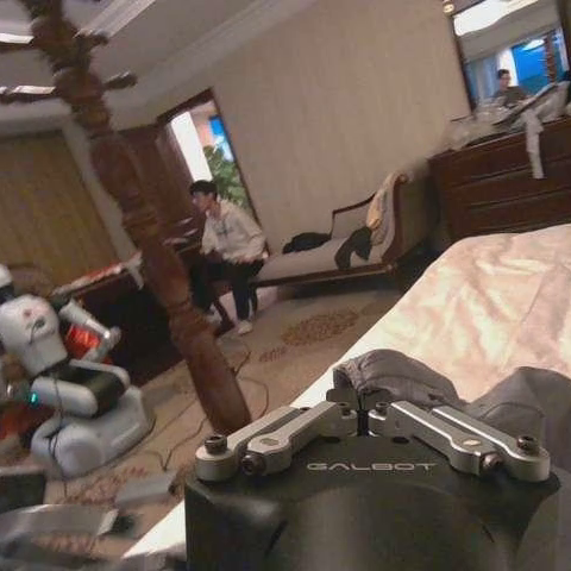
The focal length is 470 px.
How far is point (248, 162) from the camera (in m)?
4.716
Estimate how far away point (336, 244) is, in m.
3.855
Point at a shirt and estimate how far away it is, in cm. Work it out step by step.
Position in the image: (233, 234)
Opposite edges: (228, 259), (241, 208)
Apparent size = √((241 − 228)² + (259 − 208)²) = 53 px
True size ≈ 44.3 cm
Depth = focal length × true size ÷ apparent size = 470 × 44.3 ÷ 53 = 392.8 cm
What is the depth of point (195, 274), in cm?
400.7
